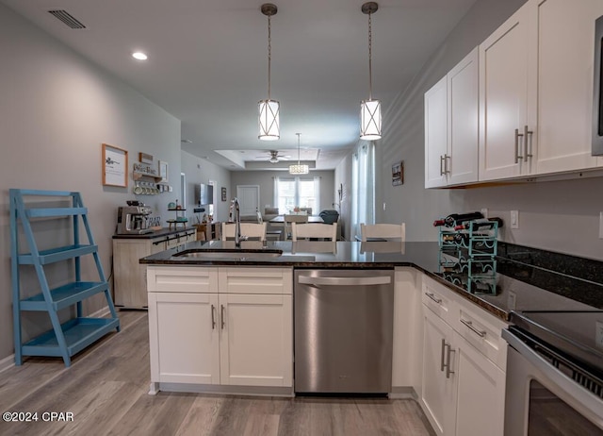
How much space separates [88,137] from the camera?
11.0 ft

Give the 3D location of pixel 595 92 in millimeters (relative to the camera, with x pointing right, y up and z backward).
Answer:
(938, 398, -1039)

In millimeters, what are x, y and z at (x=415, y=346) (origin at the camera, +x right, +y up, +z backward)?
(685, -776, -1968)

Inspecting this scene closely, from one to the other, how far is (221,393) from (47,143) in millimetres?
2559

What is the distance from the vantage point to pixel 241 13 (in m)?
2.55

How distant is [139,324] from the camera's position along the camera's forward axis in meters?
3.36

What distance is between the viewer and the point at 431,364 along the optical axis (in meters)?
1.75

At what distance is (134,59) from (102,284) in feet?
7.44

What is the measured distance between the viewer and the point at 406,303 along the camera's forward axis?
196cm

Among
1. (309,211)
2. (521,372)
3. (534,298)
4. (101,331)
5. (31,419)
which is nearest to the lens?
(521,372)

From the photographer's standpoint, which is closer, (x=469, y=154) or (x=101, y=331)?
(x=469, y=154)

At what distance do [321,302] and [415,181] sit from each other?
234 cm

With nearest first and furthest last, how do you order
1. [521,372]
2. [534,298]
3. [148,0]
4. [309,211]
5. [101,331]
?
[521,372], [534,298], [148,0], [101,331], [309,211]

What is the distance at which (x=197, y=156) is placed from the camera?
9672mm

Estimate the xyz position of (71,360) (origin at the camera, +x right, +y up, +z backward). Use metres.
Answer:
(-1.80, -1.11, -2.54)

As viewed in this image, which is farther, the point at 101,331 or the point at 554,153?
the point at 101,331

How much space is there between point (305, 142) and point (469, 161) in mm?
6029

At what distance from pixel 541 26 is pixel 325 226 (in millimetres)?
2092

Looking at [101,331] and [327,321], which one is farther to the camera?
[101,331]

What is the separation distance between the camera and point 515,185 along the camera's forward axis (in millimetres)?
1988

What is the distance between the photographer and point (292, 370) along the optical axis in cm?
202

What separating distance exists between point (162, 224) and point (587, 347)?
5.12m

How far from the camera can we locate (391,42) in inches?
119
